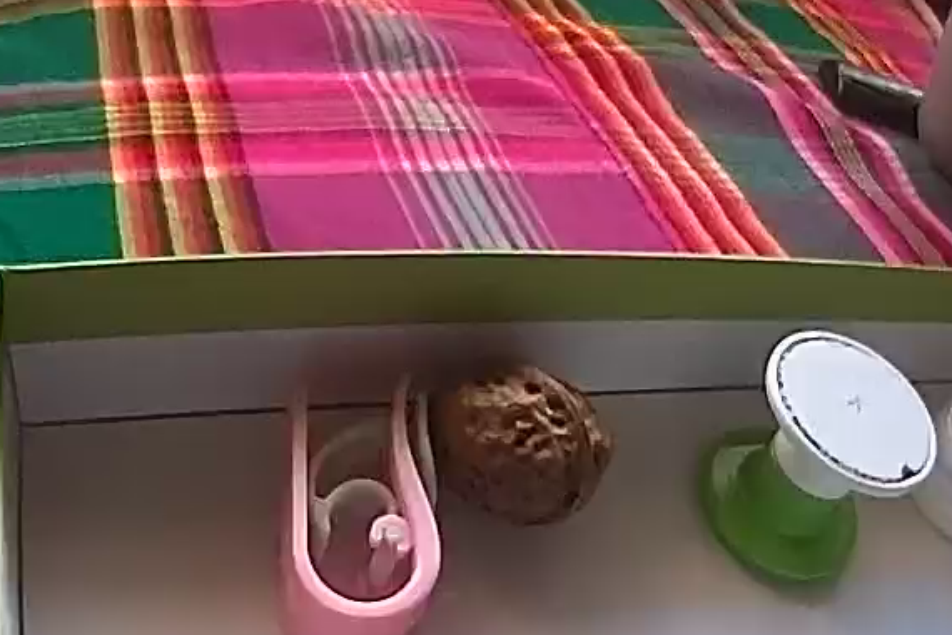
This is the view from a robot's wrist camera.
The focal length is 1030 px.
[request] Filling the blank in 'the walnut is to the ___ of the pink clip', which word makes it true, right or left?
[1] left [2] right
[reply] [2] right
[request] With y growing downward, would a filter keeping objects whose y is greater than the y of the pink clip keep the walnut?
[1] no [2] yes
[reply] [1] no
[request] If this photo were mirrored horizontally, which would appear on the left, the walnut or the pink clip?
[1] the walnut [2] the pink clip
[reply] [1] the walnut
